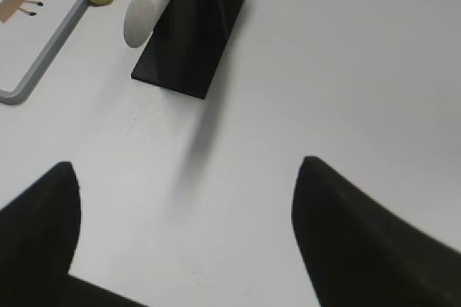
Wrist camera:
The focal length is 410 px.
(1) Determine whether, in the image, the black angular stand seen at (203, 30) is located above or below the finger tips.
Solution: above
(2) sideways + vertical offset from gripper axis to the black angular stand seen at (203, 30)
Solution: right: 2.2 cm; down: 3.4 cm
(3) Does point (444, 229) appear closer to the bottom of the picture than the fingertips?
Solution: yes
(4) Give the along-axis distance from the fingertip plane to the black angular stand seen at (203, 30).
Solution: ~32.8 cm
